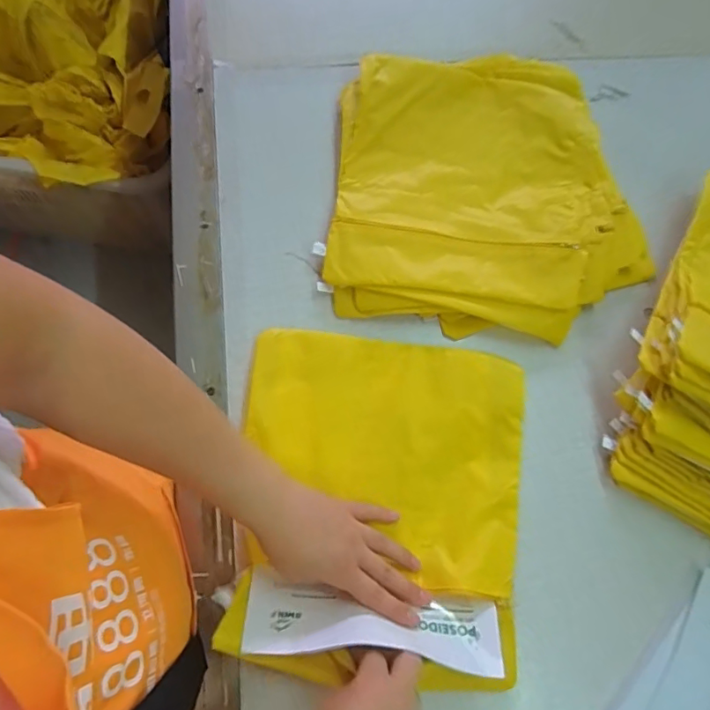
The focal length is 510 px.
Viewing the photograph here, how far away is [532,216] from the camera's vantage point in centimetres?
56.4

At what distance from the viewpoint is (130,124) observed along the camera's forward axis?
991 millimetres

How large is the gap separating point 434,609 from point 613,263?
401 mm

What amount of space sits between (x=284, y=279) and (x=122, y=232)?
0.900m

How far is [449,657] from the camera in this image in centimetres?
40.0

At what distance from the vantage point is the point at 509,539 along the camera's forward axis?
45.4 centimetres

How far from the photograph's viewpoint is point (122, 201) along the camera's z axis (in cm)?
117.8

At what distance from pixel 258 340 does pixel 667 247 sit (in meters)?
0.477

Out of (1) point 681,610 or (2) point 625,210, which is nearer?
(1) point 681,610

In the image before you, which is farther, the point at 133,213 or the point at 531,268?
the point at 133,213

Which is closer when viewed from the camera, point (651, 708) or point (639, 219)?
point (651, 708)

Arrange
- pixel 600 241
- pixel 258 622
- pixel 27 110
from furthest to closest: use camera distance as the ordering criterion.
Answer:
1. pixel 27 110
2. pixel 600 241
3. pixel 258 622

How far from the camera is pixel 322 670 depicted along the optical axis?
401 mm

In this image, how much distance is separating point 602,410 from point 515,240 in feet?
0.645

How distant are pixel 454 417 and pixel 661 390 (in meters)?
0.194

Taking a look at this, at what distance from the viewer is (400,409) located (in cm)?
49.4

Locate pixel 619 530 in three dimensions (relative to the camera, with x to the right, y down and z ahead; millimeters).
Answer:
(248, 164, 479)

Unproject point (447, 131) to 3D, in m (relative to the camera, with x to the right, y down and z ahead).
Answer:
(0.108, -0.263, 0.603)

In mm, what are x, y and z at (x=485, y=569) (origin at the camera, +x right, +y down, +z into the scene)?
(113, 186, 443)

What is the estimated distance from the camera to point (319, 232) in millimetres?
554

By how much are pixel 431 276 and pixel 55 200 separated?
0.981 meters

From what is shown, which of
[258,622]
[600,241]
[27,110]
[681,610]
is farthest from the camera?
[27,110]

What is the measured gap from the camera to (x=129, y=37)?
3.530 feet
